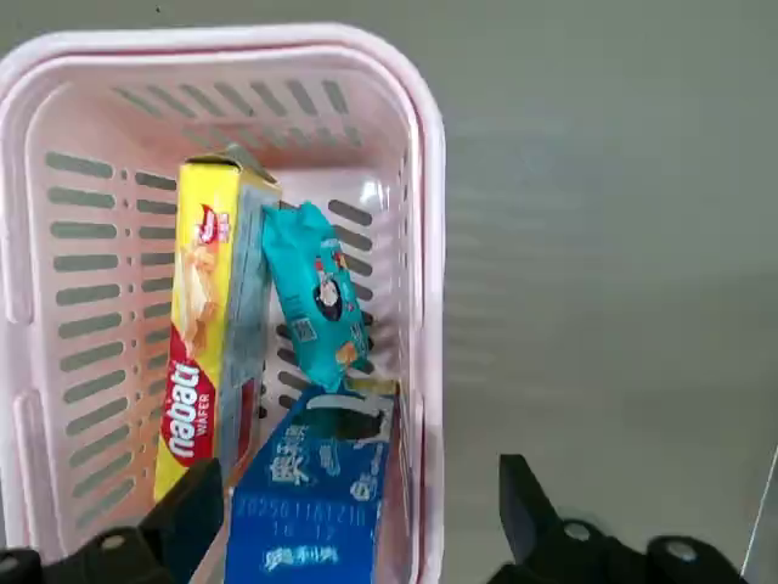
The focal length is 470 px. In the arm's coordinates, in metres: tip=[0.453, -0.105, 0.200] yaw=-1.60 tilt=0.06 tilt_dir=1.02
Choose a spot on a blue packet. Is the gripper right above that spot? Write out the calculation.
Blue packet: pixel (300, 246)
Going straight down, the gripper lands at: (393, 345)
Offset right in the picture ≈ -0.055 m
Offset up in the picture ≈ 0.072 m
Picture right, in the arm's axes = (cos(yaw), sin(yaw)) = (cos(-1.60), sin(-1.60)) = (-0.029, -1.000)
Picture up, in the arm's axes = (-sin(yaw), cos(yaw)) = (1.000, -0.029)
Move = offset right × picture right + offset up × picture up = -0.055 × (-0.029, -1.000) + 0.072 × (1.000, -0.029) = (0.074, 0.053) m
Target = tip + move = (0.453, -0.105) + (0.074, 0.053) = (0.527, -0.052) m
Length of the move = √(0.074² + 0.053²) = 0.091 m
Lined up (within 0.02 m)? 0.091 ≥ 0.02, so no
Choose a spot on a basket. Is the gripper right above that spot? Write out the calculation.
Basket: pixel (103, 110)
Going straight down, the gripper lands at: (393, 345)
Offset right in the picture ≈ -0.136 m
Offset up in the picture ≈ 0.139 m
Picture right, in the arm's axes = (cos(yaw), sin(yaw)) = (cos(-1.60), sin(-1.60)) = (-0.029, -1.000)
Picture up, in the arm's axes = (-sin(yaw), cos(yaw)) = (1.000, -0.029)
Move = offset right × picture right + offset up × picture up = -0.136 × (-0.029, -1.000) + 0.139 × (1.000, -0.029) = (0.143, 0.132) m
Target = tip + move = (0.453, -0.105) + (0.143, 0.132) = (0.596, 0.027) m
Length of the move = √(0.143² + 0.132²) = 0.195 m
Lined up (within 0.02 m)? 0.195 ≥ 0.02, so no
